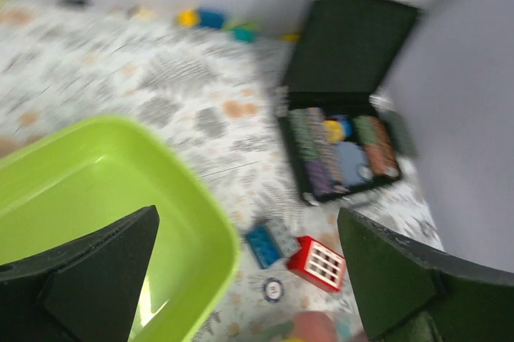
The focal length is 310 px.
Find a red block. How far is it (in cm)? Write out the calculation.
Location: (315, 263)
Edges: (308, 281), (327, 247)
Apparent size = √((327 - 308)² + (281 - 247)²) = 39 px
Physical size ≈ 6.9 cm
Distance from the camera = focal length · physical size / apparent size = 310 · 6.9 / 39 = 54.8 cm
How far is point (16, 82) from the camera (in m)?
0.423
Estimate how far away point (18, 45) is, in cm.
43.8
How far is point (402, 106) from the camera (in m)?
0.854
